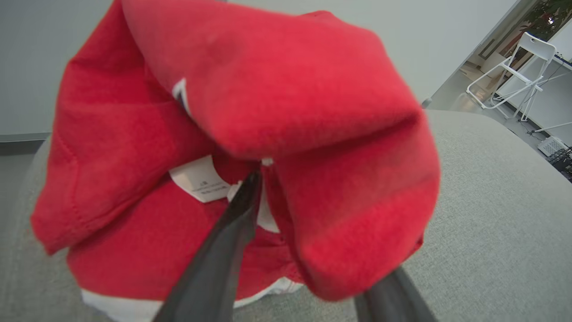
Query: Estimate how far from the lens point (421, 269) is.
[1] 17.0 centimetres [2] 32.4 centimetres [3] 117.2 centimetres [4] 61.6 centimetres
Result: 1
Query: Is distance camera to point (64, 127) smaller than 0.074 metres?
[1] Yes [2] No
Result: 2
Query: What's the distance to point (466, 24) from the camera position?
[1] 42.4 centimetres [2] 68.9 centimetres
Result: 2
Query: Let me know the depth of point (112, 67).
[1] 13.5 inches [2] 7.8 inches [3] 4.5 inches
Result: 3
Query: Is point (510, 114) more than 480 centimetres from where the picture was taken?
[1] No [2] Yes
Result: 1
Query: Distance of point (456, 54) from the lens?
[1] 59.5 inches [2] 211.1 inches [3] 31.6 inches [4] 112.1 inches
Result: 3
